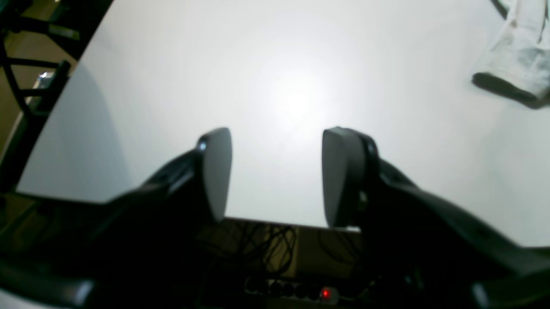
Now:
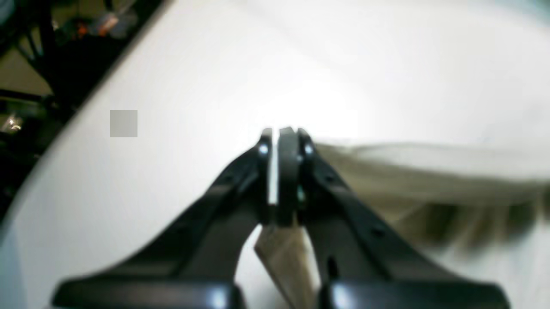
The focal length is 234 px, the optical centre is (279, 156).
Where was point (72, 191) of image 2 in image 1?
[124, 40]
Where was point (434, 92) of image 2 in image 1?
out of view
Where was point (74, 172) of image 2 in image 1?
[122, 31]
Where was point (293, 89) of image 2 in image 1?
out of view
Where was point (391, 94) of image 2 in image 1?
out of view
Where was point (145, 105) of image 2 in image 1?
out of view
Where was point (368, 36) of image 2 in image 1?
out of view
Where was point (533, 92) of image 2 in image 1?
out of view
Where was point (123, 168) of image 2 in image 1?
[156, 18]
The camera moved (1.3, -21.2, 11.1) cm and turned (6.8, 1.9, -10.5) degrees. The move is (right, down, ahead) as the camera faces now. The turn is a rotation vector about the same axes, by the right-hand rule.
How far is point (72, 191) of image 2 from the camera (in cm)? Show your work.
In image 1: (124, 40)
Lens distortion: small
With the camera's turn undone = (124, 40) rotated by (-6.8, -1.9, 10.5) degrees = (142, 45)
Disparity in y = 45 - 191 = -146 px
Pixels from centre = 45 - 156 = -111 px
Depth = (focal length · move down - pixels from centre · move ahead) / disparity = (234 · (-21.2) - (-111) · 11.1) / (-146) = (-4960.8 - (-1232.1)) / (-146) = -3728.7 / (-146) = 25.5 cm
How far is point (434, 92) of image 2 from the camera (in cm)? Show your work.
In image 1: out of view, so can't triangulate
Depth by eye ≈ 27.0 cm
